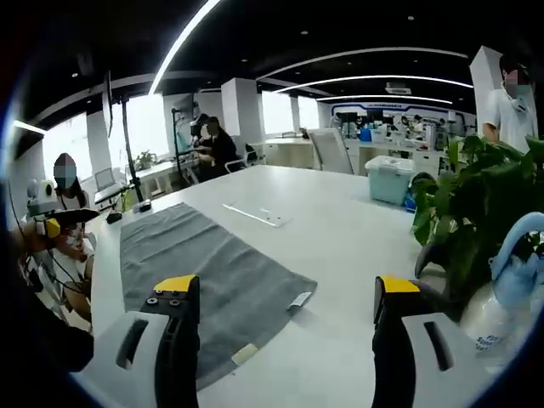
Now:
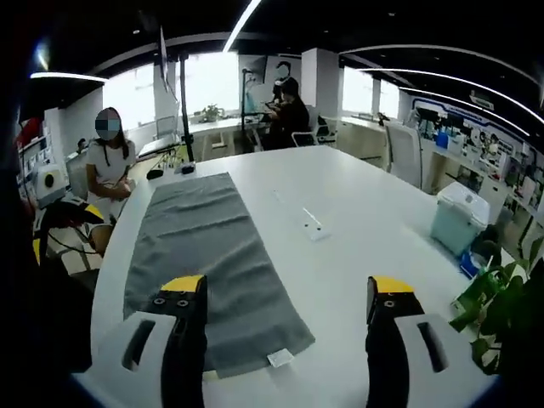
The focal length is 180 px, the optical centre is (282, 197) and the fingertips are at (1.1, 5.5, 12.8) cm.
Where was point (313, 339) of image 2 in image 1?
[315, 283]
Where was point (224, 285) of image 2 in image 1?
[220, 275]
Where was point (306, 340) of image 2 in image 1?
[310, 285]
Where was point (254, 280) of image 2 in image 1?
[244, 262]
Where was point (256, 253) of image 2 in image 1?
[236, 246]
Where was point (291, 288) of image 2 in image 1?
[278, 258]
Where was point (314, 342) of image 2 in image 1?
[317, 284]
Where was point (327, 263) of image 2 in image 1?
[298, 236]
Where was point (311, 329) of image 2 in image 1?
[309, 277]
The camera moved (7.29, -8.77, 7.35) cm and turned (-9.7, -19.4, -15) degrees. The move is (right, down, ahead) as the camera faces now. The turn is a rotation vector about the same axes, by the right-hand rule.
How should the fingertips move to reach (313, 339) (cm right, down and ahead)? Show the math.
Match in image 1: (315, 283)
Lens distortion: too large to triangulate
Depth ~ 20.7 cm
Right of the camera ~ 4.7 cm
Down from the camera ~ 21.7 cm
Offset = (right, down, depth) - fingertips = (4.7, 21.7, 20.7) - (1.1, 5.5, 12.8) = (3.6, 16.2, 7.9) cm
Between the fingers? no
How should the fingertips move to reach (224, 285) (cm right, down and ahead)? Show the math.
Match in image 1: (220, 275)
Lens distortion: too large to triangulate
Depth ~ 29.3 cm
Right of the camera ~ -10.8 cm
Down from the camera ~ 16.4 cm
Offset = (right, down, depth) - fingertips = (-10.8, 16.4, 29.3) - (1.1, 5.5, 12.8) = (-11.9, 10.9, 16.5) cm
Between the fingers? no
